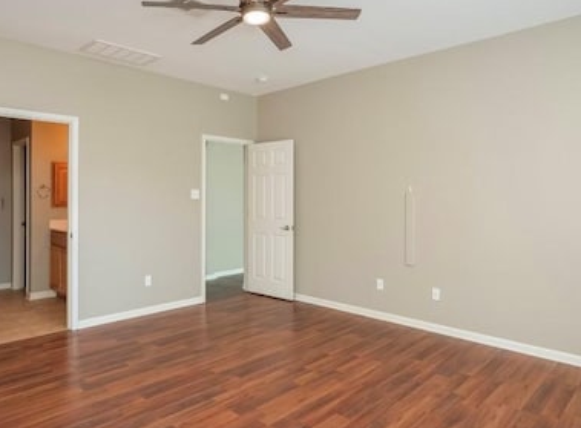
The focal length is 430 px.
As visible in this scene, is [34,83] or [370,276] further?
[370,276]

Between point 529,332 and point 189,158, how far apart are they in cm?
402

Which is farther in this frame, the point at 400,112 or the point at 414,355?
the point at 400,112

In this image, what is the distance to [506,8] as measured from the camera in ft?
11.4

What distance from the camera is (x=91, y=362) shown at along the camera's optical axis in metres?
3.50

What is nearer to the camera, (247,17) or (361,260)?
(247,17)

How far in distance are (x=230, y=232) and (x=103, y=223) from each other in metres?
3.33

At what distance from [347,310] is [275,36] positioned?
3341mm

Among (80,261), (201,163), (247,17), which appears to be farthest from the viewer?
(201,163)

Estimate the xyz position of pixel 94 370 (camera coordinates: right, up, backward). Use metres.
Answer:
(-1.55, -1.23, -3.35)

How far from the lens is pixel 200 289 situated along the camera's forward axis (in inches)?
217

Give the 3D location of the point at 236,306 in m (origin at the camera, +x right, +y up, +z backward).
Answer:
(-0.69, -1.15, -5.44)

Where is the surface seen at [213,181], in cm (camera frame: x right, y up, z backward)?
(-136, 57, -750)

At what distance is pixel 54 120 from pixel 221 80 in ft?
6.59

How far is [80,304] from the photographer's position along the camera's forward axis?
4388mm

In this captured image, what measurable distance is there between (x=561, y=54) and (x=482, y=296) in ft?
7.23

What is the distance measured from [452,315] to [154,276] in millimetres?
3273

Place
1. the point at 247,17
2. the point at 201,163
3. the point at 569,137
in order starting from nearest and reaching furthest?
the point at 247,17 → the point at 569,137 → the point at 201,163

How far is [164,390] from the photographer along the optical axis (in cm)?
304

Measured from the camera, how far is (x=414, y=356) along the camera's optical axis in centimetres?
383

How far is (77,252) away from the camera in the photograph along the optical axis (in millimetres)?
4357

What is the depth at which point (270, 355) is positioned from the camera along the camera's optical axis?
3763 mm

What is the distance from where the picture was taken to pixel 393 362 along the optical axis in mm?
3677
